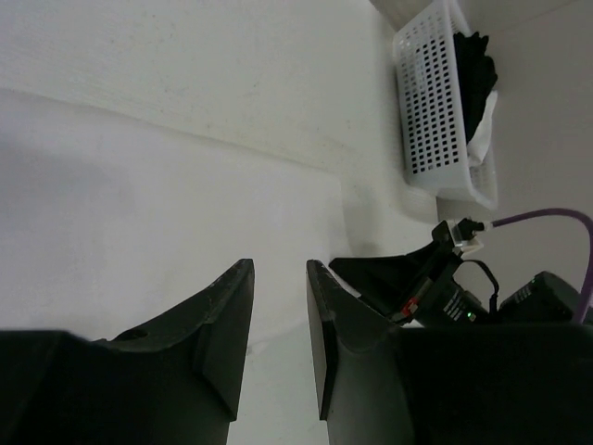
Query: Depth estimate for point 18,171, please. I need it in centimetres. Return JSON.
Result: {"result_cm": 18.7}
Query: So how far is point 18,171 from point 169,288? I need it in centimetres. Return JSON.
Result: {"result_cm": 10.9}
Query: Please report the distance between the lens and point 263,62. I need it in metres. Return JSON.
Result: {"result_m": 0.353}
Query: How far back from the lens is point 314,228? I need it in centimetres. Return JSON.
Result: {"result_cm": 38.6}
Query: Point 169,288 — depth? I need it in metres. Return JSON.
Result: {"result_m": 0.244}
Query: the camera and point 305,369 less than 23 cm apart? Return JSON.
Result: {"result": false}
